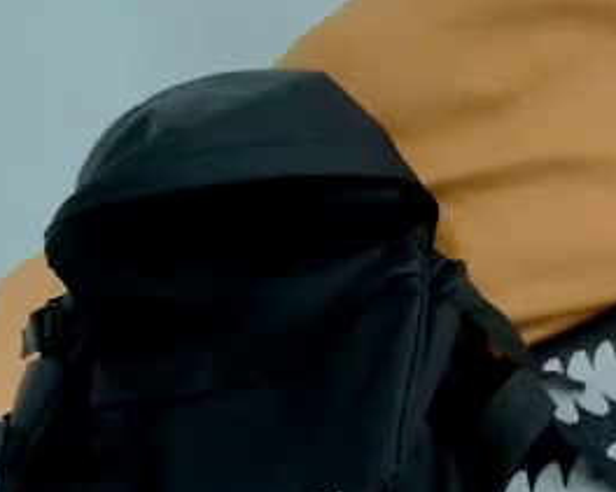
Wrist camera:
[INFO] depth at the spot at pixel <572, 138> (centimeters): 19
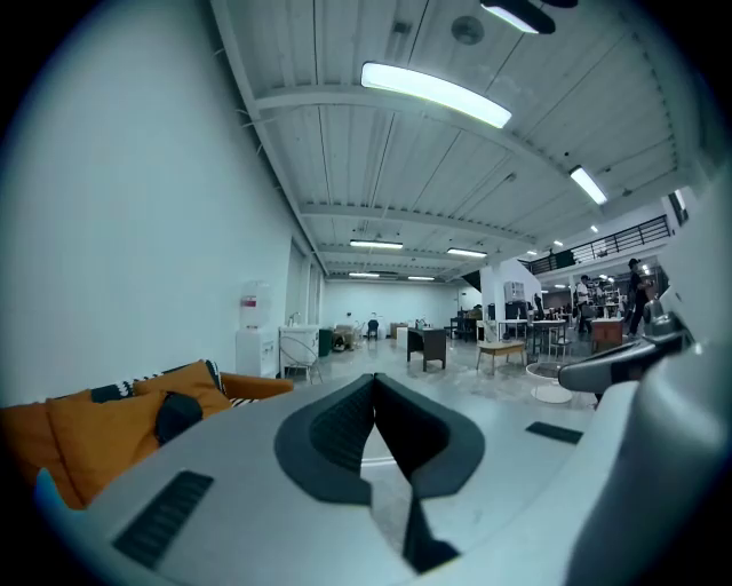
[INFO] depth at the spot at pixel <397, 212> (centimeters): 302
